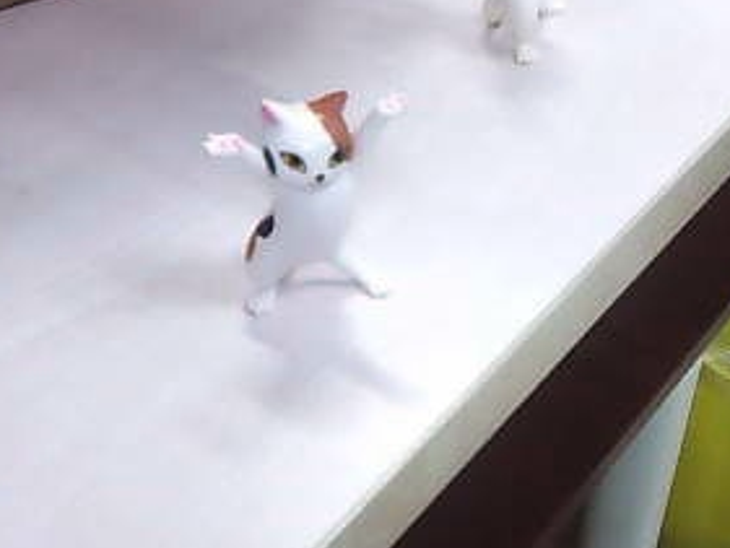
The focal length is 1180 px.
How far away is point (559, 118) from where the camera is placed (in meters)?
0.329

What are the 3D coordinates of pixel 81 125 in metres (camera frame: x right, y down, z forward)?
(-0.081, -0.042, 0.335)

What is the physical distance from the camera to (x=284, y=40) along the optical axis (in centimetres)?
36.5

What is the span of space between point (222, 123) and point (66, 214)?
0.054 meters

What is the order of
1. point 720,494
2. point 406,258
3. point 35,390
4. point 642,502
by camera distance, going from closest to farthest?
point 35,390
point 406,258
point 642,502
point 720,494

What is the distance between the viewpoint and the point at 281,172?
0.818ft

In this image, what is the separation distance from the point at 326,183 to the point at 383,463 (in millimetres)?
60

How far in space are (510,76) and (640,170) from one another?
0.056 metres

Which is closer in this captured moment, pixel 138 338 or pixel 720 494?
pixel 138 338

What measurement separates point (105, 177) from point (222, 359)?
7.8 centimetres

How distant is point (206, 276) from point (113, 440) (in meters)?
0.052

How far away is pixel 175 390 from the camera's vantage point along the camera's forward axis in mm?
259

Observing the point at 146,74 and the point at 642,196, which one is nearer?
the point at 642,196

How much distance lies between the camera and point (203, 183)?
31.4 centimetres

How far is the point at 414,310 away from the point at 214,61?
0.125 metres

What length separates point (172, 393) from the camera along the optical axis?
25.8 centimetres

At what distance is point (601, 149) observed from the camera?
0.318 m

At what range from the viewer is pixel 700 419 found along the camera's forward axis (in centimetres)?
95.6

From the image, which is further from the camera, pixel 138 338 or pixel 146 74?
pixel 146 74

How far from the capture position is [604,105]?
33.3 cm

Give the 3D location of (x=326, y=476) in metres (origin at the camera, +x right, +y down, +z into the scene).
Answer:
(-0.008, 0.041, 0.240)

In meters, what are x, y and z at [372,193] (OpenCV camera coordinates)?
(0.002, -0.021, 0.308)

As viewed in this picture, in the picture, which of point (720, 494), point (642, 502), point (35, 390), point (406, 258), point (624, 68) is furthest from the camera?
point (720, 494)
